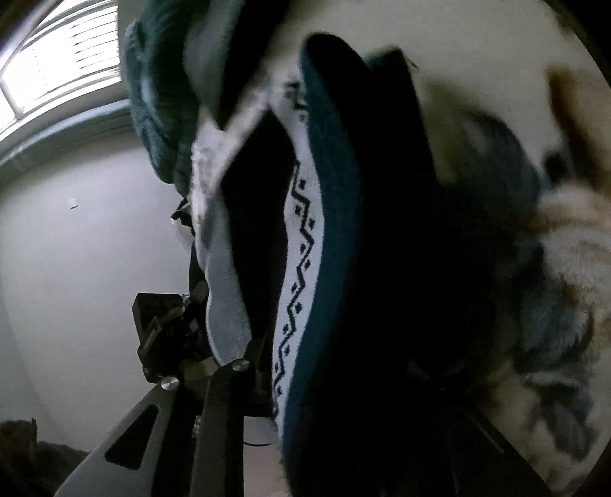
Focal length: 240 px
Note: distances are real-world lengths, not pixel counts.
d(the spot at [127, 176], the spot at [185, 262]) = 1.0m
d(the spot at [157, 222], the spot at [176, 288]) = 0.6m
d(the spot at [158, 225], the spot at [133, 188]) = 0.5m
